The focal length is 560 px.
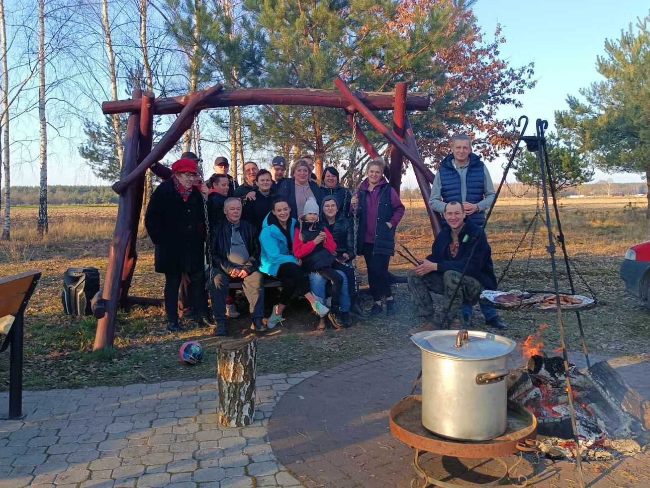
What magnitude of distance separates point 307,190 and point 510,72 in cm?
1394

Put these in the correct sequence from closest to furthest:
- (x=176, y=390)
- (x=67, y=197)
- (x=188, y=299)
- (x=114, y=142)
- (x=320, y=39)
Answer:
(x=176, y=390) < (x=188, y=299) < (x=320, y=39) < (x=114, y=142) < (x=67, y=197)

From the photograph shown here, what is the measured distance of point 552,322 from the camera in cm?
717

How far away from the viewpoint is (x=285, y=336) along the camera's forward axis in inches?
259

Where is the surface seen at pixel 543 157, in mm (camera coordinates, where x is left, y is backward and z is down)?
(-1586, -4017, -626)

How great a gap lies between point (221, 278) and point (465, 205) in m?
2.95

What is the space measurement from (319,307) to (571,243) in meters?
11.3

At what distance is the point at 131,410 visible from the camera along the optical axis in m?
4.52

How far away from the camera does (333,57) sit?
11320 mm

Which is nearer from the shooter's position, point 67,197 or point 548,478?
point 548,478

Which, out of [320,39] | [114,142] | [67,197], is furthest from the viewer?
[67,197]

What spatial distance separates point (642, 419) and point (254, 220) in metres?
4.85

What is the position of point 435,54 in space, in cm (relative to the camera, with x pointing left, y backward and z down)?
(-274, -1367, -469)

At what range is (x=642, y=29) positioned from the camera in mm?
22028

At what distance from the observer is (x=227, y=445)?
3.88 m

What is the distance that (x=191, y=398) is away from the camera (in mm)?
4771

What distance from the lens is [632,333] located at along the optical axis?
21.7 feet

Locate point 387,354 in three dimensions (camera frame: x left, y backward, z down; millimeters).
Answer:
(-668, -5967, 1169)

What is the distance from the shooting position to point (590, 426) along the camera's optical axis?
380 cm

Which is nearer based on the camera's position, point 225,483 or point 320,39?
point 225,483

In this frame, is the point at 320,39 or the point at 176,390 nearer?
the point at 176,390

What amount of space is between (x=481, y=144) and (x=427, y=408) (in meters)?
16.7

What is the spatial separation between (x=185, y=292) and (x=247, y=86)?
6.07m
